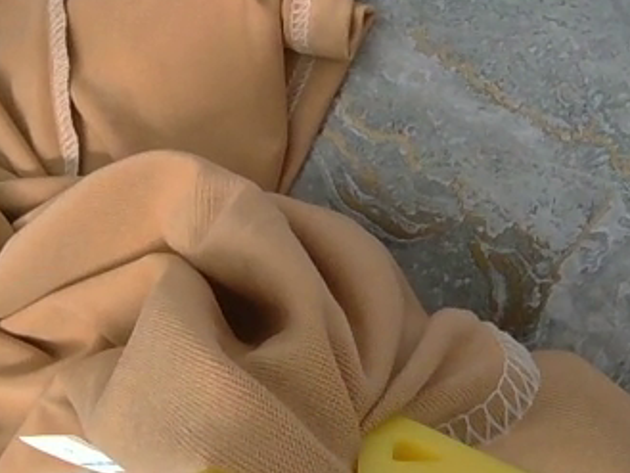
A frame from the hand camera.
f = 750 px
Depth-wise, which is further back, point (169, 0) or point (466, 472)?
Point (169, 0)

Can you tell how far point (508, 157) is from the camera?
21.1 cm

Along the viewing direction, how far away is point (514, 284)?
21.1 cm

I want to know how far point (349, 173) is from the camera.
23.1 cm

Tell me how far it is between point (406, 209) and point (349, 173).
2.2 cm

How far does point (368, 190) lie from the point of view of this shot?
22.9 cm

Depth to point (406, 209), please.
22.4 cm

